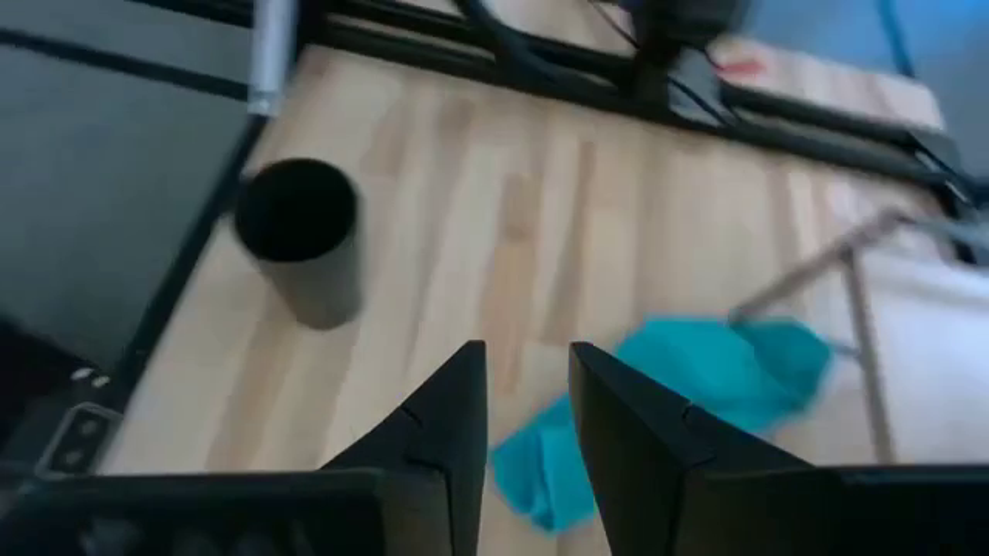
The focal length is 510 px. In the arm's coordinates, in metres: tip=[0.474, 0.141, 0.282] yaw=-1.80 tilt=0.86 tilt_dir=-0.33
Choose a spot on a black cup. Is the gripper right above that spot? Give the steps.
Black cup: at (302, 240)
Spot straight below the gripper: (460, 493)
Gap right in the image ≈ -0.125 m
Gap up in the image ≈ 0.161 m
Image right, in the arm's axes = (cos(yaw), sin(yaw)) = (cos(-1.80), sin(-1.80)) = (-0.227, -0.974)
Image up, in the arm's axes = (-sin(yaw), cos(yaw)) = (0.974, -0.227)
Move = gap right × image right + gap up × image up = -0.125 × (-0.227, -0.974) + 0.161 × (0.974, -0.227) = (0.185, 0.085) m
Goal = tip + move = (0.474, 0.141) + (0.185, 0.085) = (0.659, 0.226) m
Length of the move = √(0.185² + 0.085²) = 0.204 m
Lined up (within 0.02 m)? 0.204 ≥ 0.02, so no
